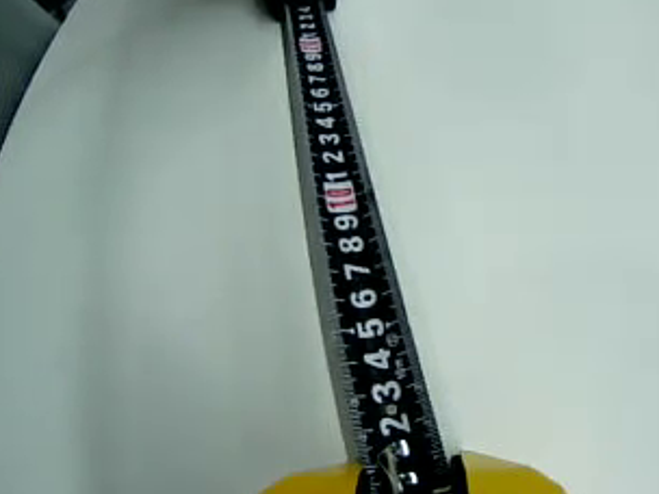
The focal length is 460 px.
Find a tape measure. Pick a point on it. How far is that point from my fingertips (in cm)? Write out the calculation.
Where the fingertips would meet: pixel (411, 455), depth ≈ 12.5 cm
Tape measure: pixel (371, 354), depth ≈ 13.2 cm
Ahead = object depth - fingertip depth = 13.2 - 12.5 = 0.7 cm
Right of the fingertips ≈ -1.2 cm
Down from the fingertips ≈ -3.0 cm
Distance = √(ahead² + right² + down²) = √(0.7² + (-1.2)² + (-3.0)²) = 3.3 cm
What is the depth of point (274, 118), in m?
0.198
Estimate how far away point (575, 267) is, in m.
0.157
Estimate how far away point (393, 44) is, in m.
0.223
